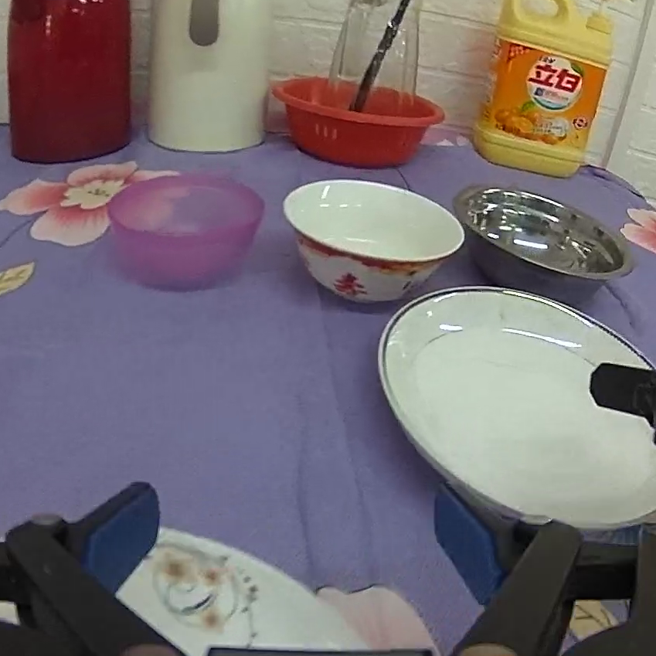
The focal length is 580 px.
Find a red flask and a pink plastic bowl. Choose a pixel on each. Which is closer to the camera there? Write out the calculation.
Red flask: at (69, 32), depth ≈ 45.2 cm
Pink plastic bowl: at (168, 244), depth ≈ 31.8 cm
Comparison: 31.8 < 45.2
Closer to the camera: pink plastic bowl
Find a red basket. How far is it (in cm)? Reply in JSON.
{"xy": [382, 133], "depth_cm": 53.9}
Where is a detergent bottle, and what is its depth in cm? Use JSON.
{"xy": [550, 59], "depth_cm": 57.5}
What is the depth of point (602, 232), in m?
0.425
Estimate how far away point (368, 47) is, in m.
0.533
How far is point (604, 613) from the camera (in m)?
0.199
